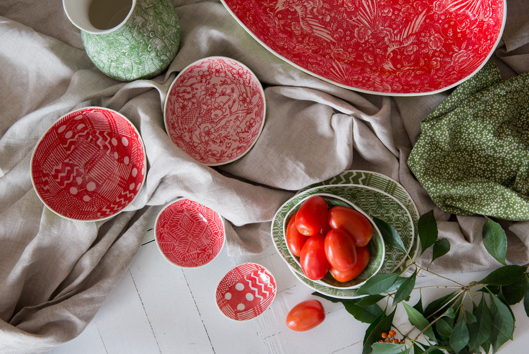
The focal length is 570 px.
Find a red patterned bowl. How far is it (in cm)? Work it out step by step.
Location: (89, 164)
Opposite edges: (43, 202), (134, 127)
Apparent size = √((134 − 43)² + (202 − 127)²) = 118 px
Physical size ≈ 16.6 cm
Distance from the camera = focal length × physical size ÷ apparent size = 570 × 16.6 ÷ 118 = 80.2 cm
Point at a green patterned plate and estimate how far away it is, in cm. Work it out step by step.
Location: (372, 208)
Opposite edges: (276, 247), (411, 216)
Apparent size = √((411 − 276)² + (247 − 216)²) = 139 px
Physical size ≈ 18.9 cm
Distance from the camera = focal length × physical size ÷ apparent size = 570 × 18.9 ÷ 139 = 77.5 cm
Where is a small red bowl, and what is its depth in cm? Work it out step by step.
Location: (189, 234)
Opposite edges: (156, 217), (221, 249)
Apparent size = √((221 − 156)² + (249 − 217)²) = 72 px
Physical size ≈ 10.6 cm
Distance from the camera = focal length × physical size ÷ apparent size = 570 × 10.6 ÷ 72 = 83.9 cm
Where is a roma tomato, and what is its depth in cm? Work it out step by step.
Location: (351, 223)
Opposite edges: (329, 208), (371, 237)
Apparent size = √((371 − 329)² + (237 − 208)²) = 51 px
Physical size ≈ 6.4 cm
Distance from the camera = focal length × physical size ÷ apparent size = 570 × 6.4 ÷ 51 = 71.5 cm
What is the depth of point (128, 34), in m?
0.740
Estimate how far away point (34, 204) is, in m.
0.814
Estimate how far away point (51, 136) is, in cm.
79.3
